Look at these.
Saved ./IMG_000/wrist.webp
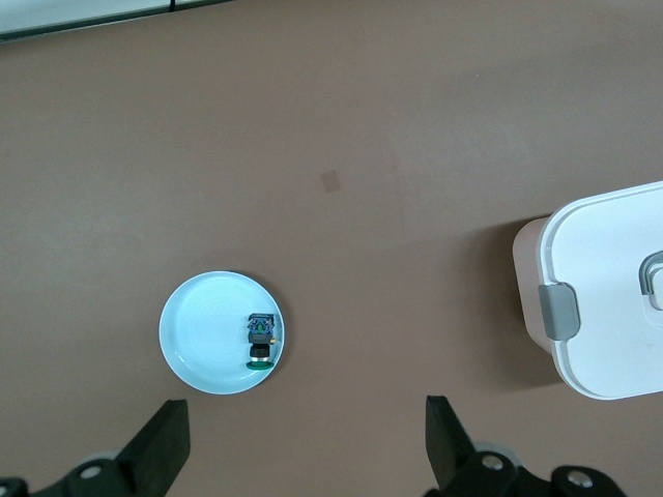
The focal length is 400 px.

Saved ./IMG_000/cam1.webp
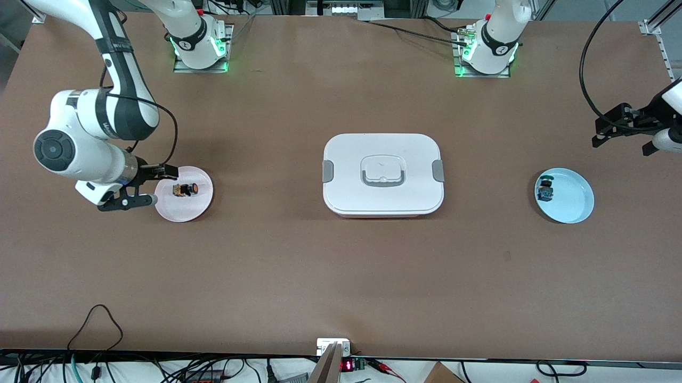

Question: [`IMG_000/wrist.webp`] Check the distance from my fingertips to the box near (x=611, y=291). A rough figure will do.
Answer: Looks like 43 centimeters.

